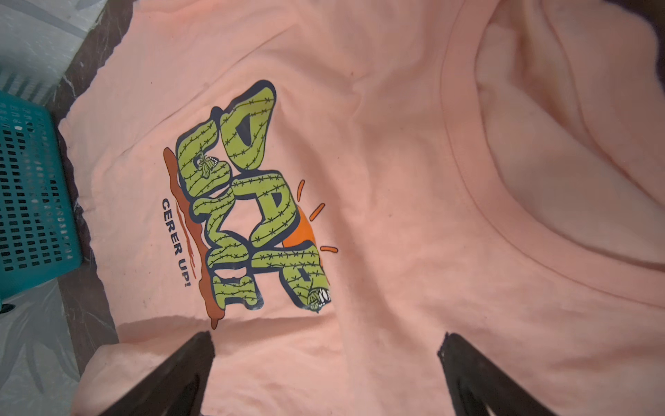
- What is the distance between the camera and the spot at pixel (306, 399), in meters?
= 0.22
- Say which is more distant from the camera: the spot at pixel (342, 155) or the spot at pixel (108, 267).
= spot at pixel (108, 267)
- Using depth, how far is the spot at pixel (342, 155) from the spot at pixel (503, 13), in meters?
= 0.11
